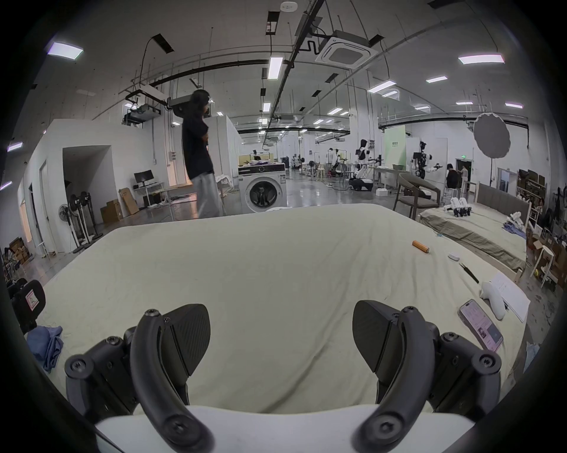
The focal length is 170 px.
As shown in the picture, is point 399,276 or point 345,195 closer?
point 399,276

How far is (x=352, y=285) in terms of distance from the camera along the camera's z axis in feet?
1.243

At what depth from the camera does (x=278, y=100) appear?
577.4 centimetres

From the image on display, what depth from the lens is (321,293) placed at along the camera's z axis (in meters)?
0.368

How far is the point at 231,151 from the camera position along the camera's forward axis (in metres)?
6.596

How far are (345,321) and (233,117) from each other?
937.1 centimetres

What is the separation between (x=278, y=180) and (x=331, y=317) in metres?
1.912

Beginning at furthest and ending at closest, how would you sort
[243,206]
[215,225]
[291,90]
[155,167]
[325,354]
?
[291,90]
[155,167]
[243,206]
[215,225]
[325,354]

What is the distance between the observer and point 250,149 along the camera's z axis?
725.3 centimetres

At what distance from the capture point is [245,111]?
7.060m

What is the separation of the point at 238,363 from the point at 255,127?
29.275 feet

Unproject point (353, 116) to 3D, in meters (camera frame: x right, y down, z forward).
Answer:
(3.008, -4.780, 5.800)

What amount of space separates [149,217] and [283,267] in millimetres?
4597

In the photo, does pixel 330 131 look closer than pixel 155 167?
No

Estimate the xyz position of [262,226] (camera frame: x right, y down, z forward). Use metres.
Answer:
(-0.099, -0.003, 0.782)

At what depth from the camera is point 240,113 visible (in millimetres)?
7092

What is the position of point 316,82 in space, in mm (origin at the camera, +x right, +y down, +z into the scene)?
(1631, -7138, 6179)

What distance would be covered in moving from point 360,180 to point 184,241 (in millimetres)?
4870

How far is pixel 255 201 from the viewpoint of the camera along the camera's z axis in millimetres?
2158

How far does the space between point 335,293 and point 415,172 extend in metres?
4.467

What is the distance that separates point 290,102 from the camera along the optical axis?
7054mm

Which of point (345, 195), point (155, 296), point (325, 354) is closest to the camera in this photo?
point (325, 354)

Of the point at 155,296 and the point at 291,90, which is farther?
the point at 291,90
